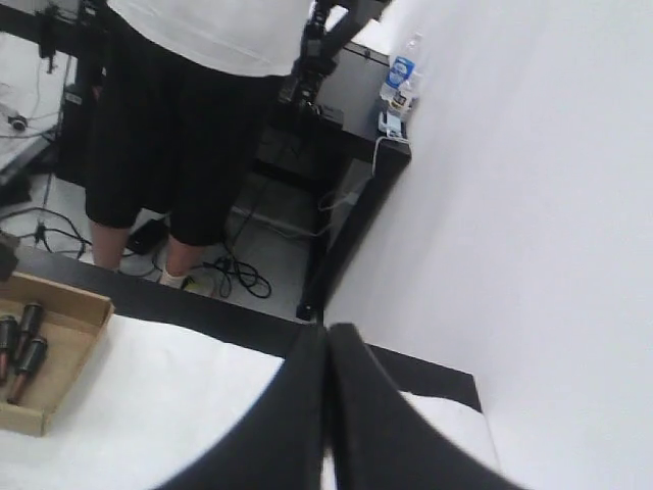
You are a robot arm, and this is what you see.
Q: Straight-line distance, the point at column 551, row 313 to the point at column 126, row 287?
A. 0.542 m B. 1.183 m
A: A. 0.542 m
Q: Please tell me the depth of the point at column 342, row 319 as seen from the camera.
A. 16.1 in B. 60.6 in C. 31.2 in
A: B. 60.6 in
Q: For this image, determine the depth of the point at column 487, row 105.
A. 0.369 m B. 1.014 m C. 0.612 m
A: B. 1.014 m
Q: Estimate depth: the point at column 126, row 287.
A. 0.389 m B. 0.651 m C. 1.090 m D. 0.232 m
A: B. 0.651 m
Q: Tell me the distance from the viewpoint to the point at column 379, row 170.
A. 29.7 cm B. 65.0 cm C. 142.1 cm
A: C. 142.1 cm
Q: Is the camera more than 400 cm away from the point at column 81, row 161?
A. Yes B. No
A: B. No
